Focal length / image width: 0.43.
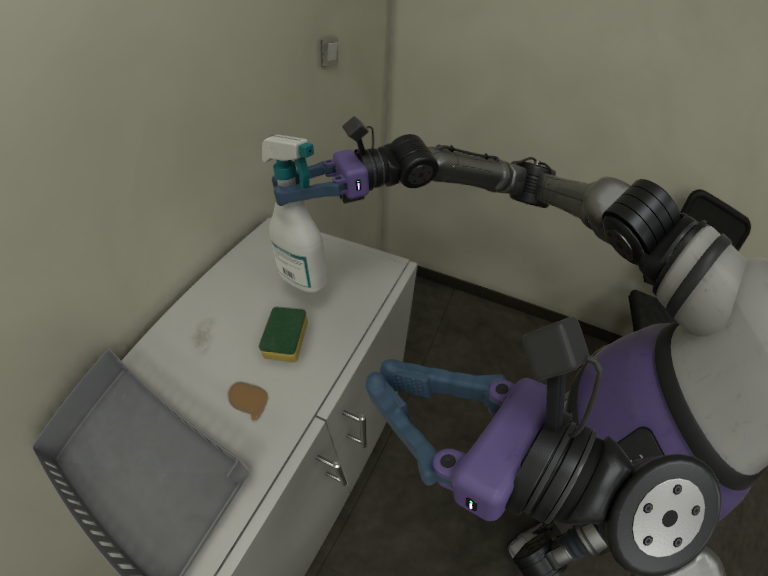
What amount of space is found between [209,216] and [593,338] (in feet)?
6.111

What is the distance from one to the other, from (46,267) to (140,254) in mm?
198

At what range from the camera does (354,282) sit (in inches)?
26.46

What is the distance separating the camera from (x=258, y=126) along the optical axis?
2.237 ft

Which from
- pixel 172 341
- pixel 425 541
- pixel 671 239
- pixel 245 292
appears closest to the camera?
pixel 671 239

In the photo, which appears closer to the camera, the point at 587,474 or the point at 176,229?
the point at 587,474

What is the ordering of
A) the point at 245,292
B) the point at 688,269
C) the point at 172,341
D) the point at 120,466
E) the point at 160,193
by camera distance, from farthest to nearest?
1. the point at 245,292
2. the point at 172,341
3. the point at 160,193
4. the point at 120,466
5. the point at 688,269

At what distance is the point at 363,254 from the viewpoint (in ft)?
2.413

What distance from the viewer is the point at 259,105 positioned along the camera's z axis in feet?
2.145

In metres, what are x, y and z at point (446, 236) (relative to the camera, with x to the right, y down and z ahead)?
(0.312, -0.257, 1.609)

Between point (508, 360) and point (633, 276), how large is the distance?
750 mm

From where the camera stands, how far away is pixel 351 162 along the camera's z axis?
45.8cm

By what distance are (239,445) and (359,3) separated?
1.230m

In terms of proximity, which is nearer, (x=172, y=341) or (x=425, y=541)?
(x=172, y=341)

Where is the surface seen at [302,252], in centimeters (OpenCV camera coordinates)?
(-12.7, -5.5, 50.1)

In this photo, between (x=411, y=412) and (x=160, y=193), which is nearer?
(x=160, y=193)

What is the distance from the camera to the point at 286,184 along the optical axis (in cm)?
44.5

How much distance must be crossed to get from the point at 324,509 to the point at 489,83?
1477 millimetres

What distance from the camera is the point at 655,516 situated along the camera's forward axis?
0.301 feet

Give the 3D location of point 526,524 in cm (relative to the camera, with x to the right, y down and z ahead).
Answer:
(53.8, 89.3, 93.8)

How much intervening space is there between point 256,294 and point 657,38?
149.1cm

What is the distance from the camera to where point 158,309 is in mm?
582

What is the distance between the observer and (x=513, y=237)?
4.744ft
